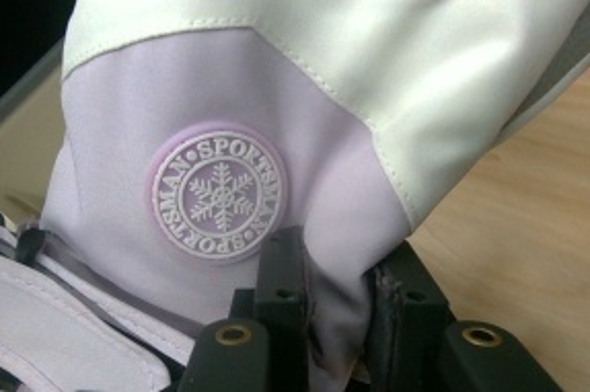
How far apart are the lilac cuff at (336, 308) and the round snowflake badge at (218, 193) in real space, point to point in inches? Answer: 1.3
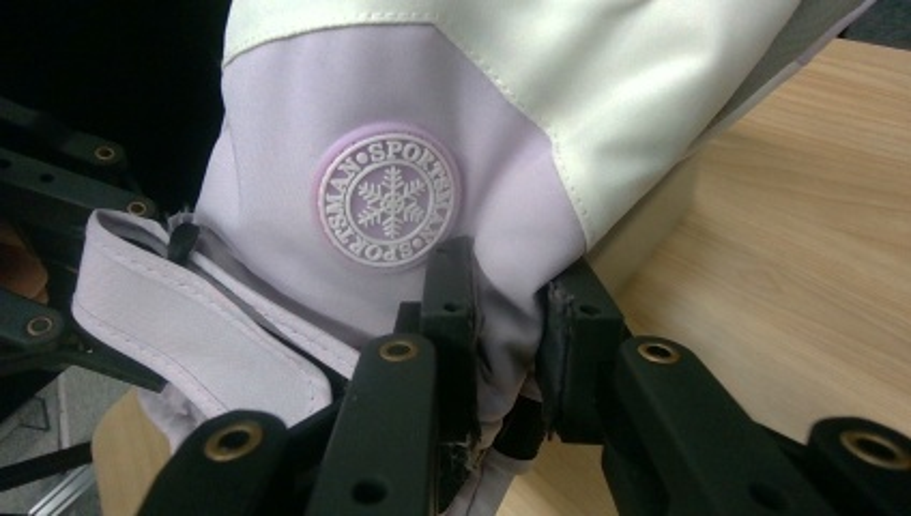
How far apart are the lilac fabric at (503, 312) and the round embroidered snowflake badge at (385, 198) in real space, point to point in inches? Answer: 1.2
